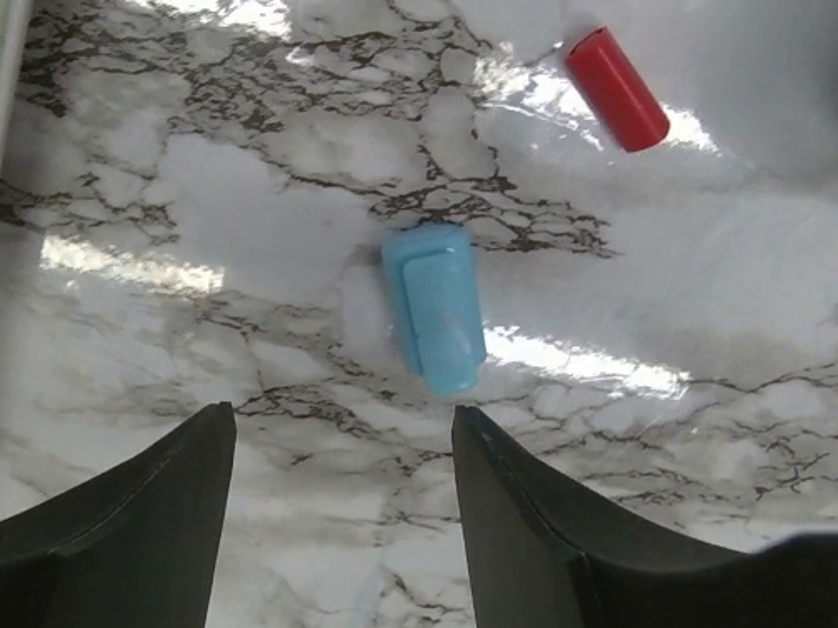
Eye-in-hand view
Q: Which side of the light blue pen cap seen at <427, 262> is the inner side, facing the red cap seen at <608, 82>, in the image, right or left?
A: right
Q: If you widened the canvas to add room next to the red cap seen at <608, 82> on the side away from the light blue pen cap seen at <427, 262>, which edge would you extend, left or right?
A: right
